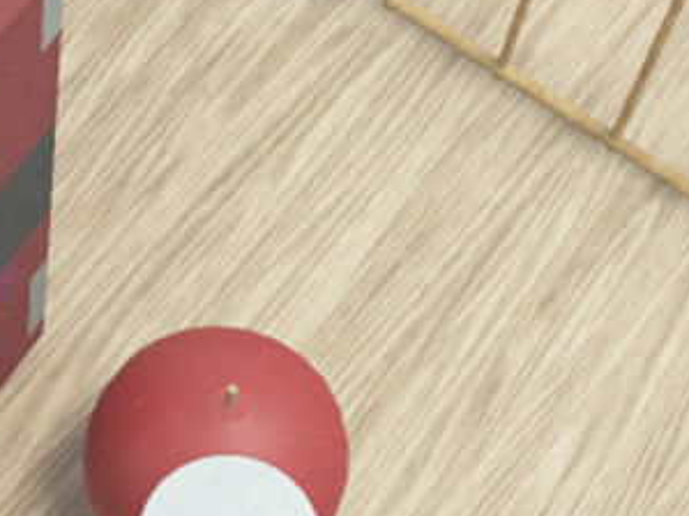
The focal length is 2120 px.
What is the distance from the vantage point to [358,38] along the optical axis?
781 millimetres

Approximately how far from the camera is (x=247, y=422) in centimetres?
61.5

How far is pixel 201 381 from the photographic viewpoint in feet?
2.034

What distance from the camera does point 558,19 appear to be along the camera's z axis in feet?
2.622

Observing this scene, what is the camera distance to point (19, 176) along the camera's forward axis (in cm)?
58.8

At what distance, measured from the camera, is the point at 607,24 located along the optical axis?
2.630ft
